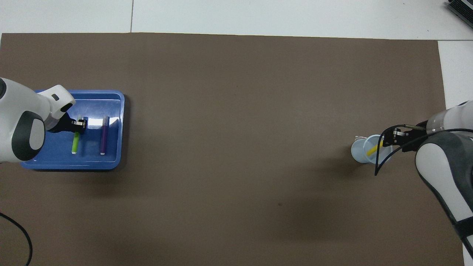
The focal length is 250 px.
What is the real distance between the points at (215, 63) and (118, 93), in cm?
35.1
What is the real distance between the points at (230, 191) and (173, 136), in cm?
27.5
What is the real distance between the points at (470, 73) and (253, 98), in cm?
79.9
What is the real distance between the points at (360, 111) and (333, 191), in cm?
30.1
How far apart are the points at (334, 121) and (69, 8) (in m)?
1.058
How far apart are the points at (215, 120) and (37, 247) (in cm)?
70.6
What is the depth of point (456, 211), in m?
0.398
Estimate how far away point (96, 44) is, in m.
0.928
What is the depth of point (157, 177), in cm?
85.8
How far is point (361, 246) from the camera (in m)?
0.828
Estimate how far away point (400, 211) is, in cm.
85.2
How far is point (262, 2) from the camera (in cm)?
96.1
